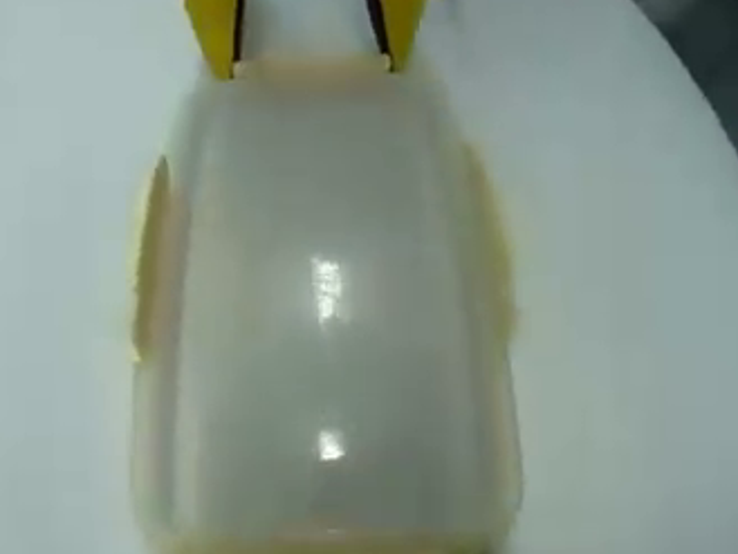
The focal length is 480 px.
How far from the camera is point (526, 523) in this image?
12.3cm

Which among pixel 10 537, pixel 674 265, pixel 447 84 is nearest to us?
pixel 10 537

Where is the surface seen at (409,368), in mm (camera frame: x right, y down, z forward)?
(12, 27, 139)

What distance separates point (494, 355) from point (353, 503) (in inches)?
2.43

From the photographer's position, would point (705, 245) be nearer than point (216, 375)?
No

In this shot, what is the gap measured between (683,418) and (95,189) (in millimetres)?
240

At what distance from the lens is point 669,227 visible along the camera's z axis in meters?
0.177

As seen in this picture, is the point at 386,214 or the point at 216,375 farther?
the point at 386,214

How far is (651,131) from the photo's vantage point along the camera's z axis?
0.669 feet

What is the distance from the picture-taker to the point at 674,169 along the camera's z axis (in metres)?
0.194

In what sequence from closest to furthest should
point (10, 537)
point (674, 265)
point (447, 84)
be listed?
point (10, 537) → point (674, 265) → point (447, 84)

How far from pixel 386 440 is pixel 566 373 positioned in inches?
2.53

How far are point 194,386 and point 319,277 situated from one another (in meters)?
0.052

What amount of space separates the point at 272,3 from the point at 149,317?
0.183m

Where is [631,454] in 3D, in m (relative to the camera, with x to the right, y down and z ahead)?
(0.090, 0.055, 0.135)

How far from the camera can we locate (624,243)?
17.0 cm

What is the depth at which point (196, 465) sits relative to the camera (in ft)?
0.398

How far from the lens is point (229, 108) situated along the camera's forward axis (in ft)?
0.598

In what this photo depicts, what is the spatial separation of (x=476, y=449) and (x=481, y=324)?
3.9 centimetres

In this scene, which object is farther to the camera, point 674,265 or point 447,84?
point 447,84

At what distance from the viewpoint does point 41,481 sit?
4.58 inches

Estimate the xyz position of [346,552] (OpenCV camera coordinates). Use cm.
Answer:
(-0.5, 7.3, 11.2)

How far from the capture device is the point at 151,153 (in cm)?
17.3
